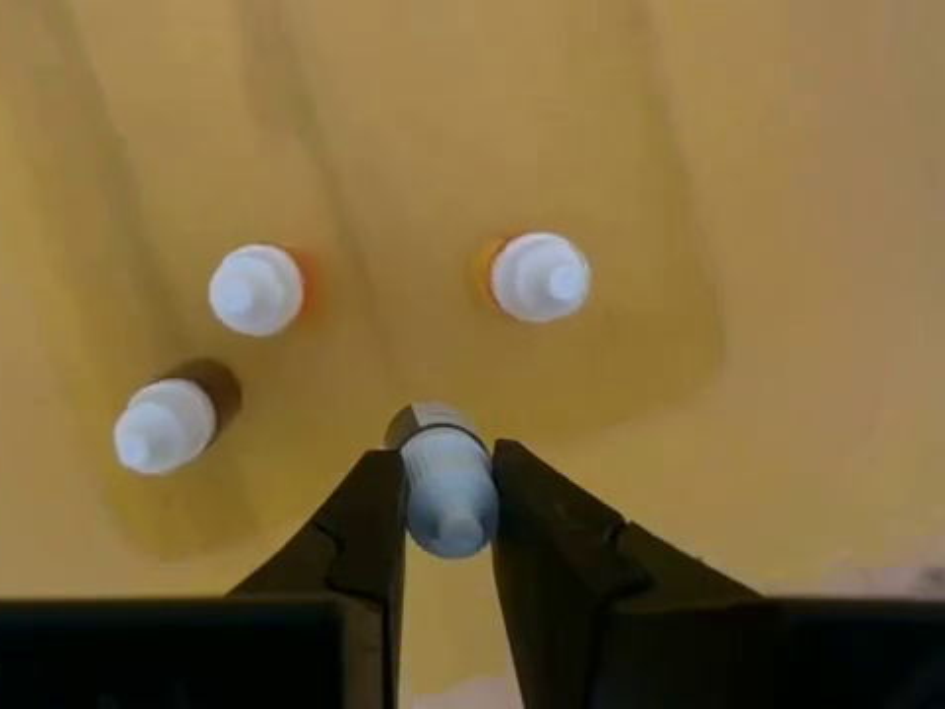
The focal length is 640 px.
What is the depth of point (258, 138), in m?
0.151
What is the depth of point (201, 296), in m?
0.156
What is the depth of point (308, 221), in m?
0.154
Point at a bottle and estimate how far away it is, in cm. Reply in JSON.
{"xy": [180, 410], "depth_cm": 12.4}
